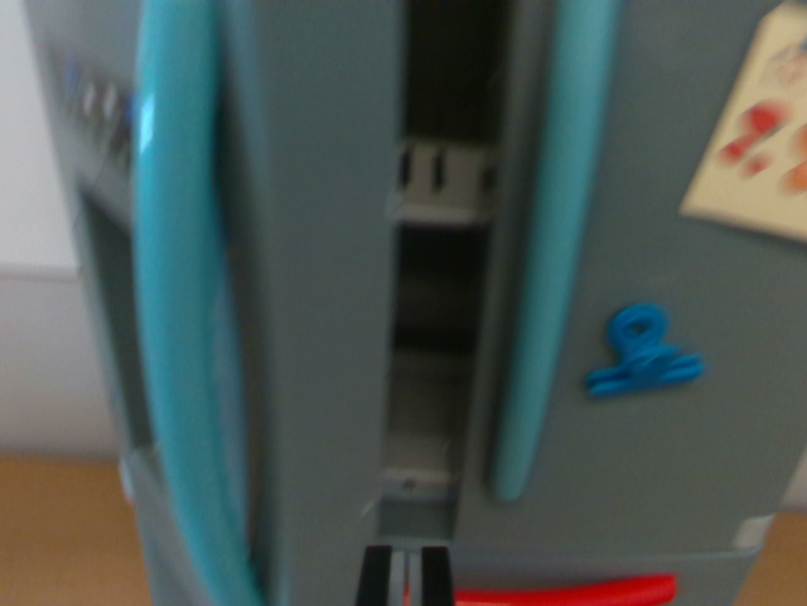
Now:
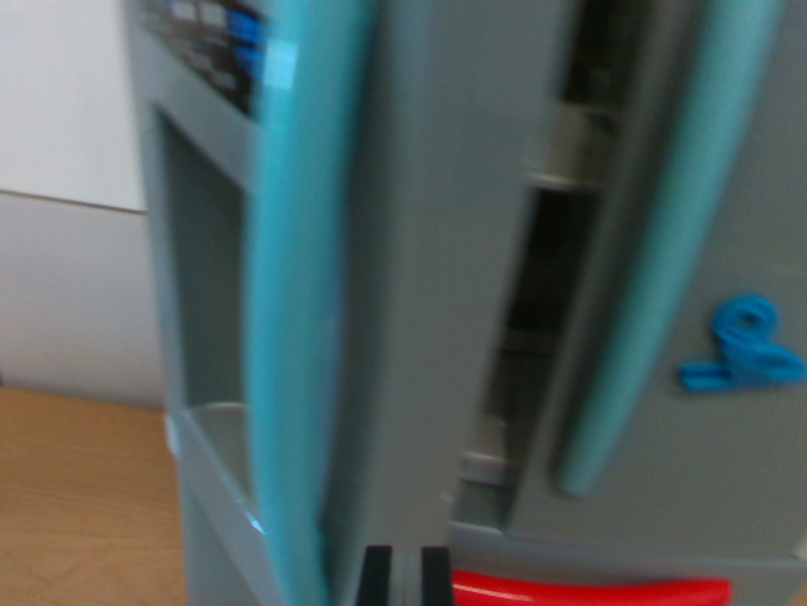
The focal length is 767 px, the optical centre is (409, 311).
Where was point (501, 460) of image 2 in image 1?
[443, 476]
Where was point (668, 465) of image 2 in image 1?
[592, 468]
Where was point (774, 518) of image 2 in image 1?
[700, 511]
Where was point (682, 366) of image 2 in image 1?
[587, 375]
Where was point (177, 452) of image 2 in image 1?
[131, 496]
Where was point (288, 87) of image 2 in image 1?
[156, 161]
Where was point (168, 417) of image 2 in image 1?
[121, 464]
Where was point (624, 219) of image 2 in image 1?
[511, 245]
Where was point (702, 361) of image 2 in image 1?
[604, 369]
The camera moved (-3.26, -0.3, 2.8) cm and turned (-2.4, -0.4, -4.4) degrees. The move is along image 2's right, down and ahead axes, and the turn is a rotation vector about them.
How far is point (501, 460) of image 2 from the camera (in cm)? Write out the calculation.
Match in image 1: (443, 476)
Lens distortion: small
Without the rotation = (443, 476) rotated by (2.4, 0.4, 4.4) degrees = (437, 445)
Parallax in x = 437 - 501 = -64 px
Pixels from centre = 437 - 409 = 28 px
Depth = (focal length × move right - pixels from centre × move ahead) / parallax = (767 × (-3.26) - 28 × 2.8) / (-64) = (-2500.42 - 78.4) / (-64) = -2578.82 / (-64) = 40.3 cm
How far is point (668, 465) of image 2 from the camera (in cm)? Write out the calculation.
Match in image 1: (592, 468)
Lens distortion: small
Without the rotation = (592, 468) rotated by (2.4, 0.4, 4.4) degrees = (585, 449)
Parallax in x = 585 - 668 = -83 px
Pixels from centre = 585 - 409 = 176 px
Depth = (focal length × move right - pixels from centre × move ahead) / parallax = (767 × (-3.26) - 176 × 2.8) / (-83) = (-2500.42 - 492.8) / (-83) = -2993.22 / (-83) = 36.1 cm
